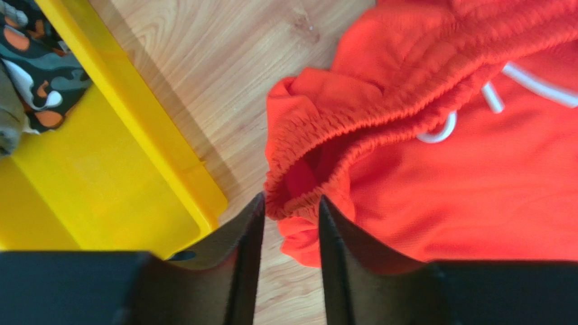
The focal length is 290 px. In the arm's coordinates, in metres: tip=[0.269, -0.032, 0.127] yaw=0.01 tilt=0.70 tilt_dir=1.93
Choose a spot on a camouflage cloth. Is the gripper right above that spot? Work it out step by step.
Camouflage cloth: at (48, 77)
Where the gripper would land: (316, 173)
Offset right in the picture ≈ -0.248 m
Offset up in the picture ≈ 0.069 m
Picture right, in the arm's axes = (cos(yaw), sin(yaw)) = (cos(0.01), sin(0.01)) = (1.000, 0.010)
Picture up, in the arm's axes = (-sin(yaw), cos(yaw)) = (-0.010, 1.000)
Move = offset right · picture right + offset up · picture up = -0.248 · (1.000, 0.010) + 0.069 · (-0.010, 1.000) = (-0.249, 0.067) m
Goal = tip + move = (0.269, -0.032) + (-0.249, 0.067) = (0.020, 0.035) m
Distance to move = √((-0.249)² + 0.067²) = 0.258 m
Lined up (within 0.02 m)? 0.258 ≥ 0.02, so no
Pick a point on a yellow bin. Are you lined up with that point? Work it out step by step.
Yellow bin: at (109, 188)
Where the gripper would land: (316, 173)
Offset right in the picture ≈ -0.249 m
Offset up in the picture ≈ -0.049 m
Picture right, in the arm's axes = (cos(yaw), sin(yaw)) = (cos(0.01), sin(0.01)) = (1.000, 0.010)
Picture up, in the arm's axes = (-sin(yaw), cos(yaw)) = (-0.010, 1.000)
Move = offset right · picture right + offset up · picture up = -0.249 · (1.000, 0.010) + (-0.049) · (-0.010, 1.000) = (-0.249, -0.051) m
Goal = tip + move = (0.269, -0.032) + (-0.249, -0.051) = (0.020, -0.083) m
Distance to move = √((-0.249)² + (-0.051)²) = 0.254 m
Lined up (within 0.02 m)? 0.254 ≥ 0.02, so no
